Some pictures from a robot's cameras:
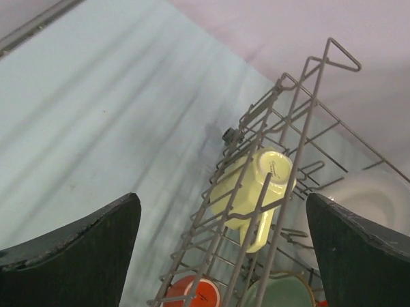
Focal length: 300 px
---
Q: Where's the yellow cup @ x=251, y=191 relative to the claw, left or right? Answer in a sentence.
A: The yellow cup @ x=251, y=191 lies to the gripper's right.
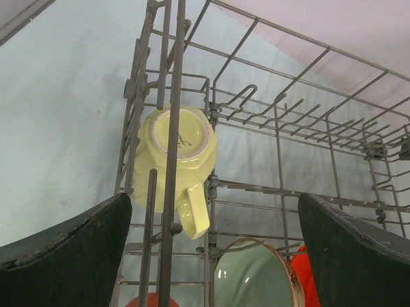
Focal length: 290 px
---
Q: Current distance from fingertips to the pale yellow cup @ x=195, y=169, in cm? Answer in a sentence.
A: Distance from the claw tips to the pale yellow cup @ x=195, y=169 is estimated at 8.3 centimetres.
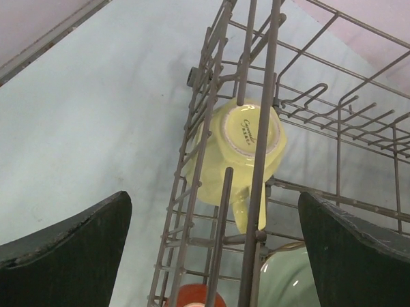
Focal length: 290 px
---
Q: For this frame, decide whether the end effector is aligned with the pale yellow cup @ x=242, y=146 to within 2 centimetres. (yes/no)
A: no
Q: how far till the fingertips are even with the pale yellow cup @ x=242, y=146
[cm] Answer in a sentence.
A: The along-axis distance from the fingertips to the pale yellow cup @ x=242, y=146 works out to 6.2 centimetres.
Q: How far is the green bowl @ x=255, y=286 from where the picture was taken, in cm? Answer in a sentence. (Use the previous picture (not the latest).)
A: From where the picture was taken, the green bowl @ x=255, y=286 is about 30.6 centimetres away.
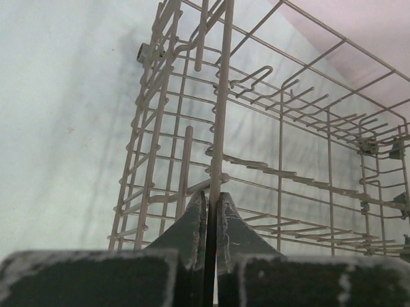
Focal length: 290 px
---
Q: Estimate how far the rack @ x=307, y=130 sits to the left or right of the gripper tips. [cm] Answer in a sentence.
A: Lining my fingers up with the rack @ x=307, y=130 takes a sideways move of 16.6 centimetres to the right.
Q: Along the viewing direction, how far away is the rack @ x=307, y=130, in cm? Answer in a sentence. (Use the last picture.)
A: Measured from the camera, the rack @ x=307, y=130 is 52.2 centimetres away.
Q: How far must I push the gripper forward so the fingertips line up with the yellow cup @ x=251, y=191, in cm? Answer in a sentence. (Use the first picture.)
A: Along where the gripper points, the separation between its tips and the yellow cup @ x=251, y=191 is 10.0 centimetres.
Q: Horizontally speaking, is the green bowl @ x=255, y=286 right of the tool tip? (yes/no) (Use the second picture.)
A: yes
